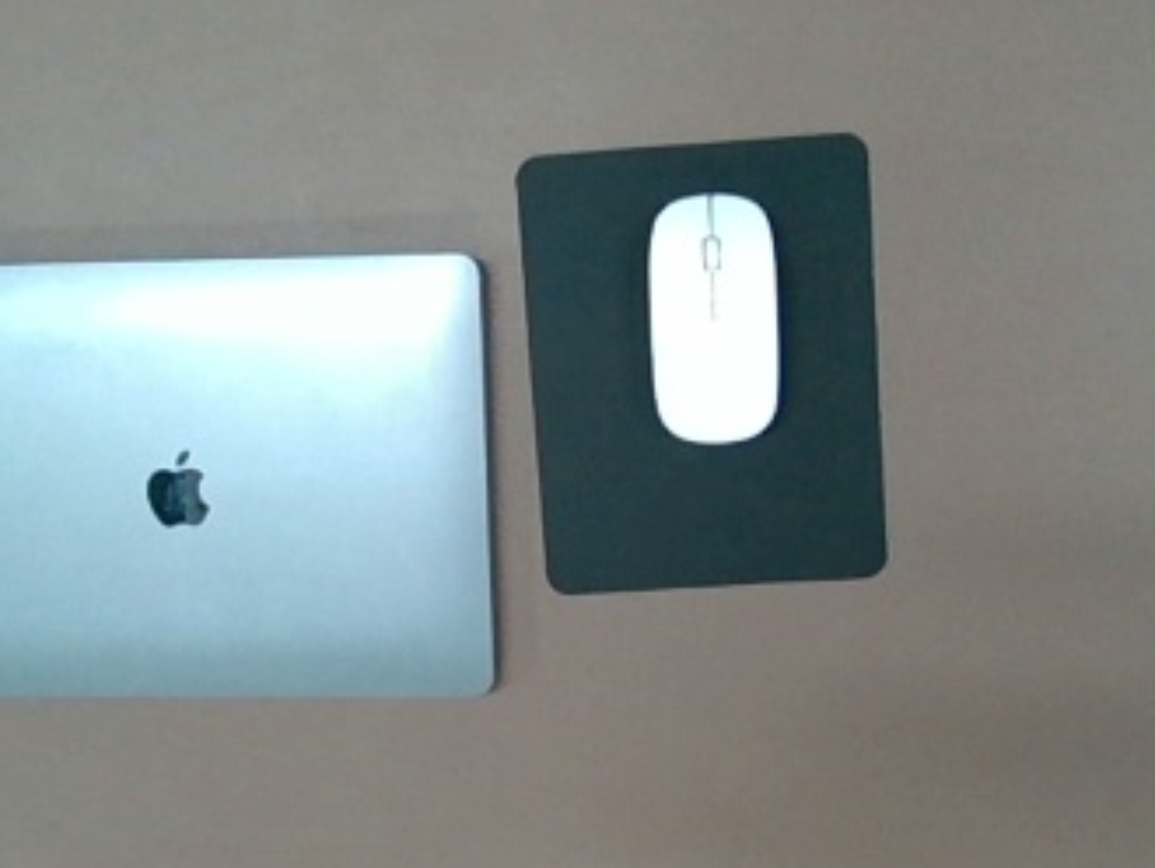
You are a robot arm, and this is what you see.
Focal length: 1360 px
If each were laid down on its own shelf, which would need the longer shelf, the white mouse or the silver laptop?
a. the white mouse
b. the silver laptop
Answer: b
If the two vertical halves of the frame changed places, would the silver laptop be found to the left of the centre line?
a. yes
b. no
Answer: b
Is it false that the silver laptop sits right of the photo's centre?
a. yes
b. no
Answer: a
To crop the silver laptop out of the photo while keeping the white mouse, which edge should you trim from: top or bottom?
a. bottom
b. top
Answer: a
